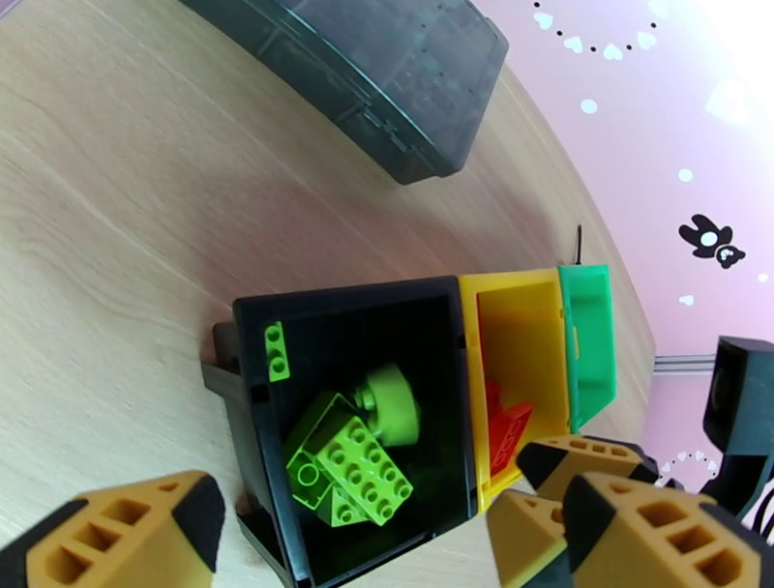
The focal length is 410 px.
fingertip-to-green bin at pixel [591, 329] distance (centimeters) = 35.8
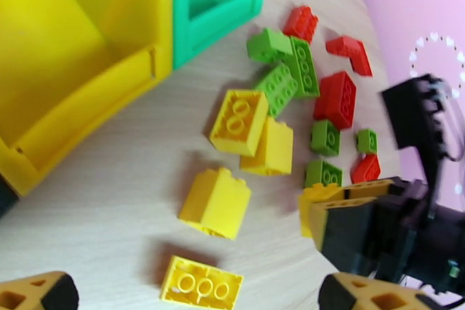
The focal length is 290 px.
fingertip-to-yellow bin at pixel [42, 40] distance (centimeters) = 17.9
